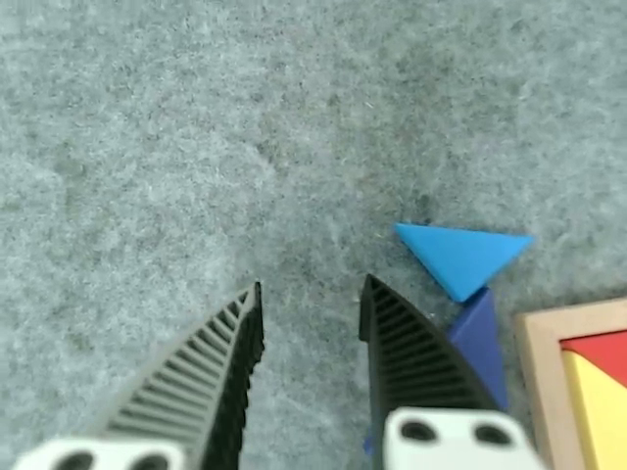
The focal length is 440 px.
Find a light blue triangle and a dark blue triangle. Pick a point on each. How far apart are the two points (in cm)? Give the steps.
Light blue triangle: at (462, 258), depth ≈ 15.0 cm
Dark blue triangle: at (473, 333), depth ≈ 14.5 cm
Offset in the image plane ≈ 2.4 cm
Depth offset = 15.0 − 14.5 = 0.5 cm
Total distance = √(offset in the image plane² + depth offset²) = √(2.4² + 0.5²) = 2.5 cm
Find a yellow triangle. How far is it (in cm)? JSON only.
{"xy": [600, 399], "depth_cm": 14.6}
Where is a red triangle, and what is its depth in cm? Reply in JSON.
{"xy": [603, 350], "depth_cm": 14.8}
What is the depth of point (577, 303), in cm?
15.8
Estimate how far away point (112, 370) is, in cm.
14.7
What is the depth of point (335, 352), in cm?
15.1
